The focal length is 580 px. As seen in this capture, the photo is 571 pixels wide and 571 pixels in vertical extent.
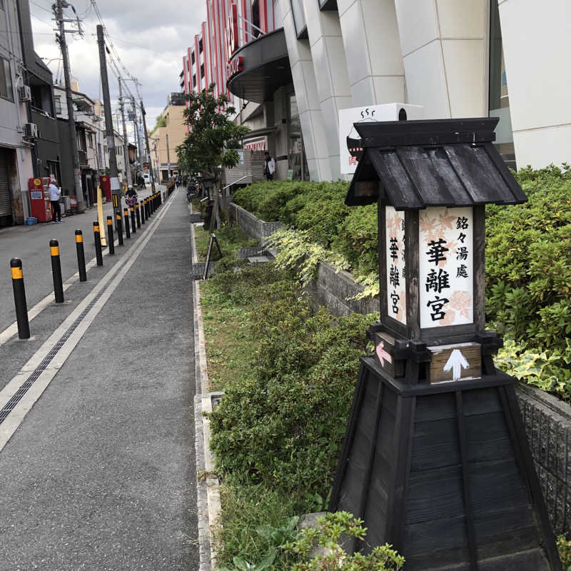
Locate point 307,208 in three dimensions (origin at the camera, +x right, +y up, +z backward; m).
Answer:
(0.38, 1.35, -10.16)

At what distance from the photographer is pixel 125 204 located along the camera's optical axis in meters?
32.1

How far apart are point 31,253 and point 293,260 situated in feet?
39.2

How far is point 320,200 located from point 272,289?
2.32 m

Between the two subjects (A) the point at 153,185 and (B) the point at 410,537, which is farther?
(A) the point at 153,185

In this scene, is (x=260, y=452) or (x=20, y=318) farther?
(x=20, y=318)

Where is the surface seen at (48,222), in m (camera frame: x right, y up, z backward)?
(-12.39, 3.31, -30.36)

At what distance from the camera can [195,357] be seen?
7281mm

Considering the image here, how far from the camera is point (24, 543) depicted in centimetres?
366

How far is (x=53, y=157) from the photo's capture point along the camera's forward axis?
37844 millimetres

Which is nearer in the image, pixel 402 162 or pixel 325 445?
pixel 402 162

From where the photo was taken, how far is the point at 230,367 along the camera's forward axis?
659 centimetres

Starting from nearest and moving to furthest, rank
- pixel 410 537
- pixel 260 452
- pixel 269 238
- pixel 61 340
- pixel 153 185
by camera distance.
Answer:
pixel 410 537 → pixel 260 452 → pixel 61 340 → pixel 269 238 → pixel 153 185

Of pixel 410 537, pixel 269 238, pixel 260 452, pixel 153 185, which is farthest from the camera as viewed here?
pixel 153 185

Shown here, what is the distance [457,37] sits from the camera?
939 centimetres

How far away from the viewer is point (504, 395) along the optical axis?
9.28ft

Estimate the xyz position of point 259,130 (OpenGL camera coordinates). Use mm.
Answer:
(-1362, 8080, -30312)

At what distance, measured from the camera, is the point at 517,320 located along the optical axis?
393 cm

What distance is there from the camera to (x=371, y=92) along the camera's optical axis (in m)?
12.9

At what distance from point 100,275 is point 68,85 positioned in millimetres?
27628

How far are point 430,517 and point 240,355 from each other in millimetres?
4443

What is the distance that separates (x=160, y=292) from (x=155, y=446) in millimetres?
6852

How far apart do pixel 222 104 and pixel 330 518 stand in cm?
1798
